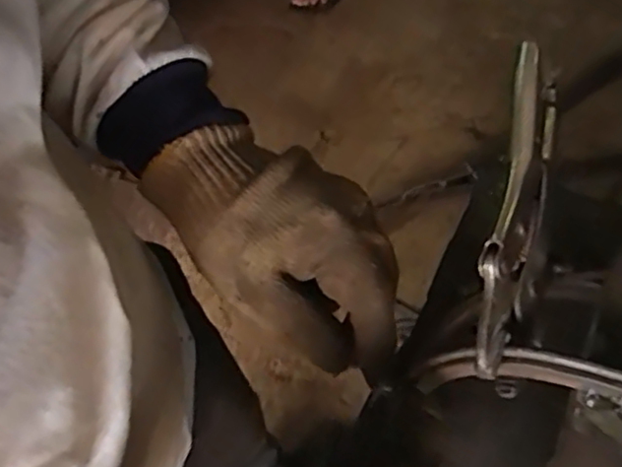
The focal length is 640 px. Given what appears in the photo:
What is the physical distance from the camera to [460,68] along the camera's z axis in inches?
63.07

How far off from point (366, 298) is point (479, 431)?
113 millimetres

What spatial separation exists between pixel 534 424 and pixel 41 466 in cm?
25.1

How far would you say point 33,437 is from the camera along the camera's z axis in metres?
0.24

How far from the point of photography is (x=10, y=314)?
0.787ft

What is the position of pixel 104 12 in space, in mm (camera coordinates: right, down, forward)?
(-100, -109, 328)

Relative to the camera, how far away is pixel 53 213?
0.26m

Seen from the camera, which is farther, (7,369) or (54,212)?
(54,212)

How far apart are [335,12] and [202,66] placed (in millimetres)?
1452

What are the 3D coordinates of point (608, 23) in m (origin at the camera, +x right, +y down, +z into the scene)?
(0.871, -0.617, 1.753)

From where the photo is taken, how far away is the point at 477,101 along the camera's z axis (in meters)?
1.52

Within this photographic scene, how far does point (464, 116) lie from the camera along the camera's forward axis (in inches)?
59.27

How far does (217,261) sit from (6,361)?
0.362ft

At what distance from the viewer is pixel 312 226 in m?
0.31

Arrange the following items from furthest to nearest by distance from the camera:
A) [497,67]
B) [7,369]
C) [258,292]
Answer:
[497,67] → [258,292] → [7,369]

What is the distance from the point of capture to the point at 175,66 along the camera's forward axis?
1.086 ft

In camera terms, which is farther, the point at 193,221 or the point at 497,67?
the point at 497,67

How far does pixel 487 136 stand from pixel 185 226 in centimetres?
123.4

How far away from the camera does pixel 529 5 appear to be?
170.6cm

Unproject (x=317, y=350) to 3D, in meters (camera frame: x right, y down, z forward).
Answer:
(0.004, 0.060, 0.335)

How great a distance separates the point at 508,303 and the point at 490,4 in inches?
64.68

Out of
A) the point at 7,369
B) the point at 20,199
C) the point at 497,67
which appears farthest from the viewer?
the point at 497,67
